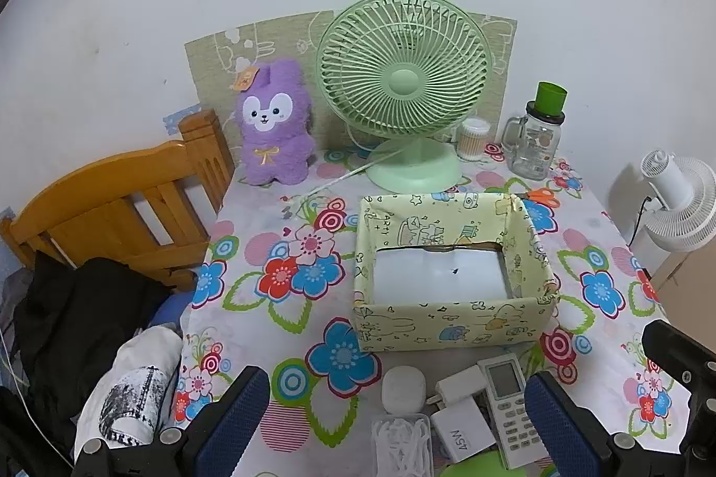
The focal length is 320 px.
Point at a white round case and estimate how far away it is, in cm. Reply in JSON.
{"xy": [403, 389], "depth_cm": 31.4}
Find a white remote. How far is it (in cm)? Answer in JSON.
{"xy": [508, 409], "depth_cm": 28.8}
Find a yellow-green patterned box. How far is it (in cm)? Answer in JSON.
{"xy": [452, 326], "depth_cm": 30.2}
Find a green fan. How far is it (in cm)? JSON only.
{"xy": [404, 82], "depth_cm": 31.9}
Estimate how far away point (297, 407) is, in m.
0.316
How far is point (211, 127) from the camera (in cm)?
46.2
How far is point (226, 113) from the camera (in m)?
0.492
